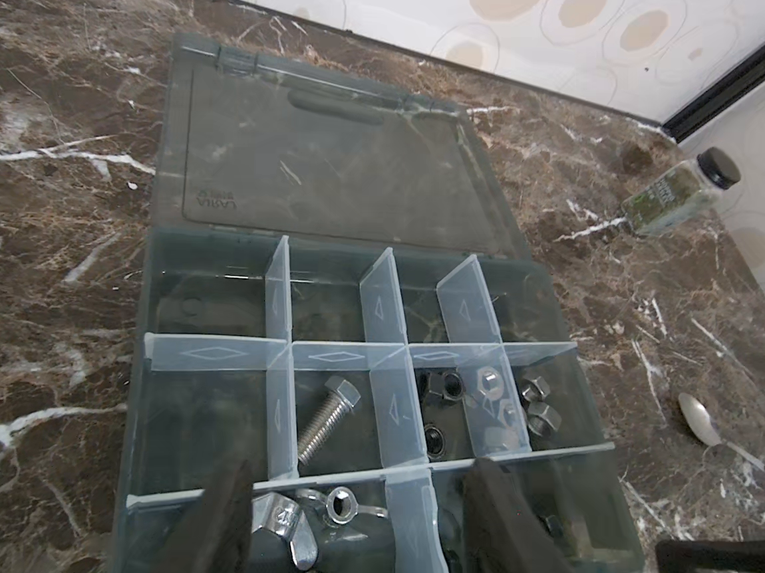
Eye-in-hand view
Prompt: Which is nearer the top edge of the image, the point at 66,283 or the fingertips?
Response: The point at 66,283 is nearer the top of the image than the fingertips.

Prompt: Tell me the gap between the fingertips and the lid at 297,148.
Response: The Euclidean distance from the gripper fingertips to the lid at 297,148 is 32.2 centimetres.

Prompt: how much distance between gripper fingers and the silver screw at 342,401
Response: From the end effector fingertips to the silver screw at 342,401 it is 18.7 centimetres.

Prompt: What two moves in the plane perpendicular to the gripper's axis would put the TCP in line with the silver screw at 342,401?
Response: In the gripper's frame, pointing the fingers straight at the silver screw at 342,401 calls for a shift of 0.7 centimetres to the left and 12.2 centimetres down.

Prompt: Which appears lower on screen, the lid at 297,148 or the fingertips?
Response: In the image, the fingertips appear lower than the lid at 297,148.

